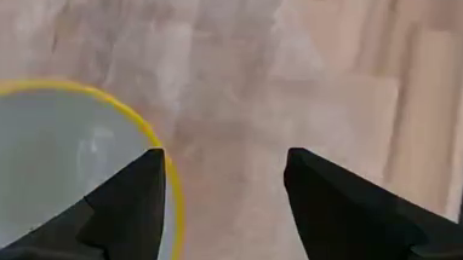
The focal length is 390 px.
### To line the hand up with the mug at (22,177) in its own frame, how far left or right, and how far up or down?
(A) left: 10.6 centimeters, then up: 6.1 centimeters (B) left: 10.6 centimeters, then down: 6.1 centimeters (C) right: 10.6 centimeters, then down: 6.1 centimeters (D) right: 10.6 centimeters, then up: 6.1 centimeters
(B)

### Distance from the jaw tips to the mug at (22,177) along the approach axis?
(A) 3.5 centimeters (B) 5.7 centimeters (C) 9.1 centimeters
(C)

